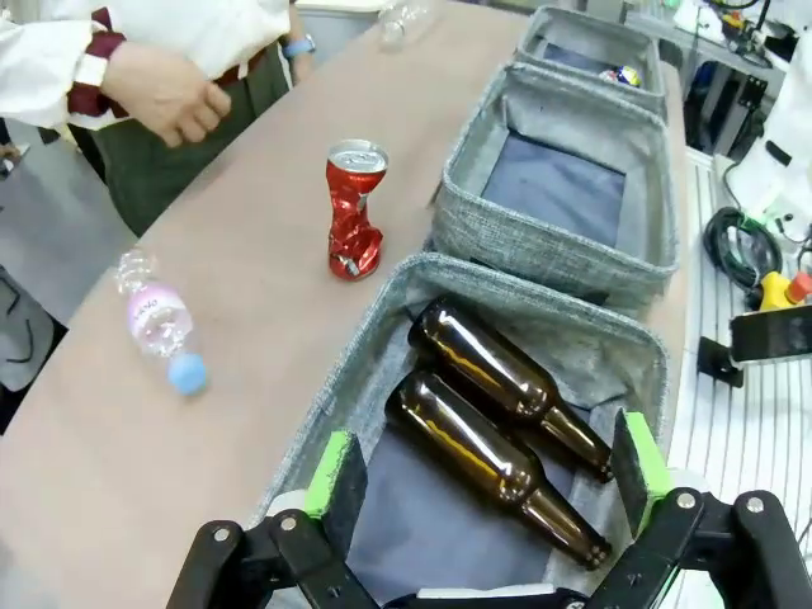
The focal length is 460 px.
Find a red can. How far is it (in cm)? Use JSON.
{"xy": [354, 211], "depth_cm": 38.3}
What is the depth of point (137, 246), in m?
0.470
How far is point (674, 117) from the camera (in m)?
0.628
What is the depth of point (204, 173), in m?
0.538
